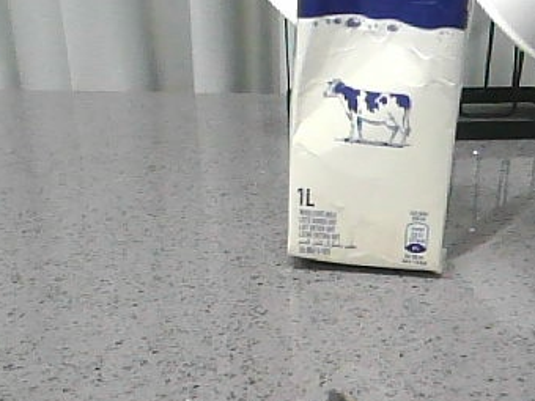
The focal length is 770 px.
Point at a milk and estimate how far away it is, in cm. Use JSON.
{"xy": [384, 10], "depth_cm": 31.4}
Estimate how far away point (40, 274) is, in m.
0.367
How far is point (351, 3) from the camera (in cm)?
31.5
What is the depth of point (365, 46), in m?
0.321
